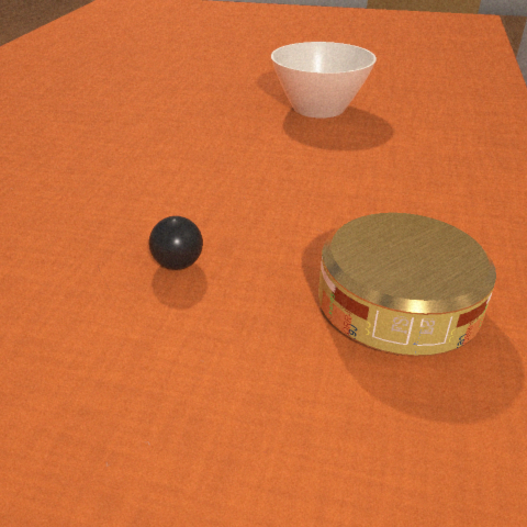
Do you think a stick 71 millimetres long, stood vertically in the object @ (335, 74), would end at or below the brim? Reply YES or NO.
NO.
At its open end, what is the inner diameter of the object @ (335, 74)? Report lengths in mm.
89 millimetres.
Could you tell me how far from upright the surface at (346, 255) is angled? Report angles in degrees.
90 deg.
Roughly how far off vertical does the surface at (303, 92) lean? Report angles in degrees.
26 deg.
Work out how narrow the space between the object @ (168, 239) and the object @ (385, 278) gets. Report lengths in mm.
69 millimetres.
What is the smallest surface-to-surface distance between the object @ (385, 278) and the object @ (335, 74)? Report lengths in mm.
198 millimetres.
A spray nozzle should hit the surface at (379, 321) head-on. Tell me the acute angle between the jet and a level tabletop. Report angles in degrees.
0 deg.
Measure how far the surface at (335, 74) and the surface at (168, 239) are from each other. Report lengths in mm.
246 millimetres.
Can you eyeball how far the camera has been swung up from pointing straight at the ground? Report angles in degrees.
54 deg.
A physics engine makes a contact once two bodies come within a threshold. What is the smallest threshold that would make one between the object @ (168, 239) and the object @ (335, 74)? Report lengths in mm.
213 millimetres.
